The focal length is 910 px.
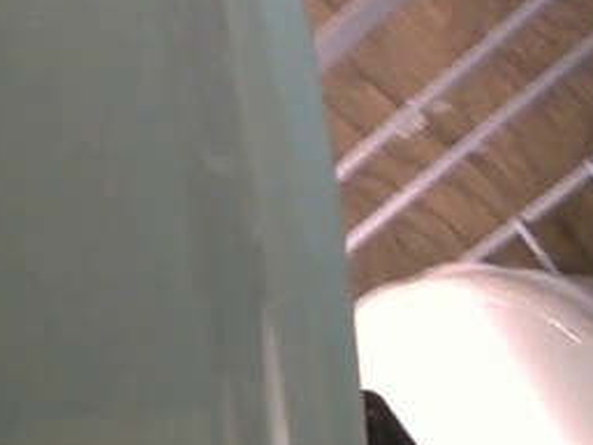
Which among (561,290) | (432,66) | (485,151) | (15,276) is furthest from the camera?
(432,66)

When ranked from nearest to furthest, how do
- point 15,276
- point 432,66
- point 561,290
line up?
point 15,276, point 561,290, point 432,66

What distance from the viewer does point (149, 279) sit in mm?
63

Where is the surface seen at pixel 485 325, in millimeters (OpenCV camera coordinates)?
(50, 27, 247)

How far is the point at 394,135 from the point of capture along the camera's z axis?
1.171ft

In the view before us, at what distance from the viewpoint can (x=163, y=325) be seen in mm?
64

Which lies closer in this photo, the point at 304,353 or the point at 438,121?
the point at 304,353

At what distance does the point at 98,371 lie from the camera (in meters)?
0.060

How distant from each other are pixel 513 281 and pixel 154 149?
0.197m

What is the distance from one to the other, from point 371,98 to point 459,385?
156mm

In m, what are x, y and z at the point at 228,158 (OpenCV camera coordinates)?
(-0.005, -0.005, 0.071)

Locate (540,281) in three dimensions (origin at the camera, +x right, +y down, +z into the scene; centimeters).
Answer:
(6.5, 1.5, 24.7)

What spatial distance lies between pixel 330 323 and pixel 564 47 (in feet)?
0.894

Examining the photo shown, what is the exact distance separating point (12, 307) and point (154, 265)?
0.011m

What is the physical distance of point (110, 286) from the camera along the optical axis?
6.1 cm

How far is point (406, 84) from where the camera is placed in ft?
1.190

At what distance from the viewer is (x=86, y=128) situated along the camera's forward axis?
6.1cm

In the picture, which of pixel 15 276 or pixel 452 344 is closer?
pixel 15 276

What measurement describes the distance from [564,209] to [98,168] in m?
0.267

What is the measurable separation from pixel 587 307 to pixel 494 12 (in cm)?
14.9

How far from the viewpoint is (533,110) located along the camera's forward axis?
0.325 meters

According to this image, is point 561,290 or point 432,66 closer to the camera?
point 561,290

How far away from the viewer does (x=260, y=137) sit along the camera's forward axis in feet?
0.245
